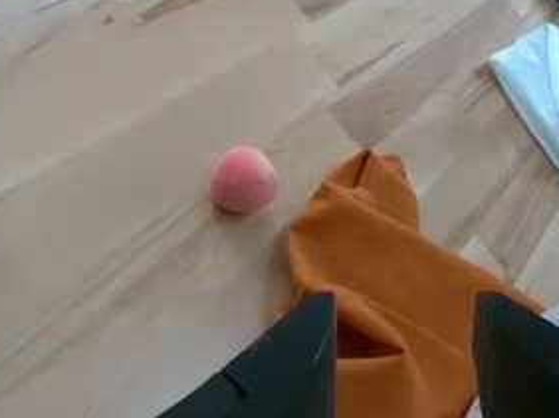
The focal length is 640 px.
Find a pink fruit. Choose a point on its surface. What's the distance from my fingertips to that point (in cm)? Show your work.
Where the fingertips would meet: pixel (416, 325), depth ≈ 11.0 cm
Pink fruit: pixel (244, 179), depth ≈ 31.9 cm
Forward = object depth - fingertip depth = 31.9 - 11.0 = 20.9 cm
Right of the fingertips ≈ -6.6 cm
Down from the fingertips ≈ -3.6 cm
Total distance = sqrt(forward^2 + right^2 + down^2) = sqrt(20.9^2 + (-6.6)^2 + (-3.6)^2) = 22.2 cm
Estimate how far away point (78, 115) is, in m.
0.308
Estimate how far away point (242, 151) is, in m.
0.324
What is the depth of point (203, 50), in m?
0.370
